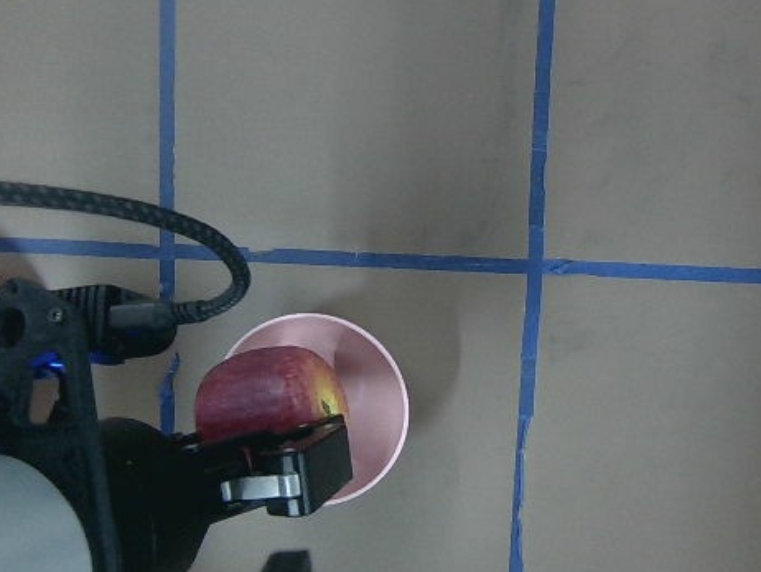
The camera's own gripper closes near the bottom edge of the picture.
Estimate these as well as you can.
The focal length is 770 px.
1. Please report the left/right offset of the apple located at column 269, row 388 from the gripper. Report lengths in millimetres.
115 mm to the left, roughly.
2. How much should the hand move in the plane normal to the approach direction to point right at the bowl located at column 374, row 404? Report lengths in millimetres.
Go 89 mm to the left and 56 mm down.
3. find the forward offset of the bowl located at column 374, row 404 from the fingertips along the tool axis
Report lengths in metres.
I'd say 0.348 m.
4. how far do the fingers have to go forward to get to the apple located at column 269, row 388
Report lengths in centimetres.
About 19.7 cm.
